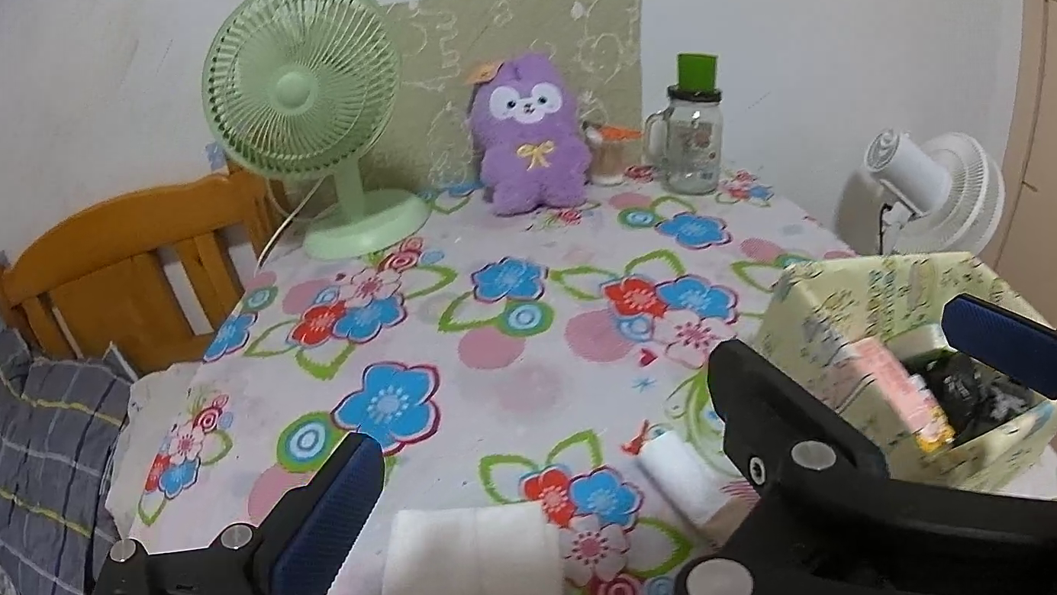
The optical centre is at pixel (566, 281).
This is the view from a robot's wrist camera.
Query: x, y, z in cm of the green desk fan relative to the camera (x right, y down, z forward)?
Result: (-25.3, -22.4, 34.5)
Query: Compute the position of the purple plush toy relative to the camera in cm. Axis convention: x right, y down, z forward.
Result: (-6.1, -23.2, 54.7)
